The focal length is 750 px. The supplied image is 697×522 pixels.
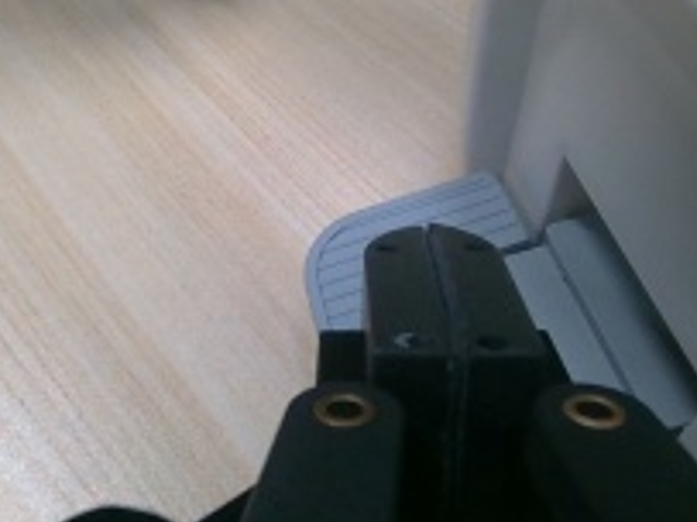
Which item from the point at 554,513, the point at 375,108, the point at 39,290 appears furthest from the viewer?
the point at 375,108

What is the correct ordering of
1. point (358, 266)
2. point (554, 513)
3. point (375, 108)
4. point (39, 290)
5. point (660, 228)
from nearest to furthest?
point (554, 513)
point (660, 228)
point (358, 266)
point (39, 290)
point (375, 108)

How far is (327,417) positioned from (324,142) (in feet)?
0.33

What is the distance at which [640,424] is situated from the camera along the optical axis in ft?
0.20

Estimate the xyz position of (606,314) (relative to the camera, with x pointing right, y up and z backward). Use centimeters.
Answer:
(3.6, -0.7, -10.5)

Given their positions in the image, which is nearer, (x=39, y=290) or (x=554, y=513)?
(x=554, y=513)

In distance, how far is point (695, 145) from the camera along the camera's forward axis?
0.08 metres

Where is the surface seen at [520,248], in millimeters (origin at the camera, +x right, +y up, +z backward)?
(27, 2, -119)

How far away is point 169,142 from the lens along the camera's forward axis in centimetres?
15.5

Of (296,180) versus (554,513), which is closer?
(554,513)

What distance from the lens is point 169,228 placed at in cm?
14.2

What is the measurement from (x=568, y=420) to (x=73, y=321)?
0.309 feet

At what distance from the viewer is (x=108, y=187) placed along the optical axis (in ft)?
0.48

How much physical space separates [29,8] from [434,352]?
0.16m

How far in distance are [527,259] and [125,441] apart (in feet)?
0.23

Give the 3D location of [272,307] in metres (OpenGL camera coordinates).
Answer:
(-0.013, -0.008, -0.132)

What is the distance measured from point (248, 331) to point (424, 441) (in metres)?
0.06

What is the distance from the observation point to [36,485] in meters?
0.11

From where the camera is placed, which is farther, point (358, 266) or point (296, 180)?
point (296, 180)

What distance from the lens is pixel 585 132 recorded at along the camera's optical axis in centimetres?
10.0

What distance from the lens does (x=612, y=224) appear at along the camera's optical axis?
92 mm

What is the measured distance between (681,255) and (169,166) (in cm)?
10.1

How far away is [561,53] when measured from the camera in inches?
3.94
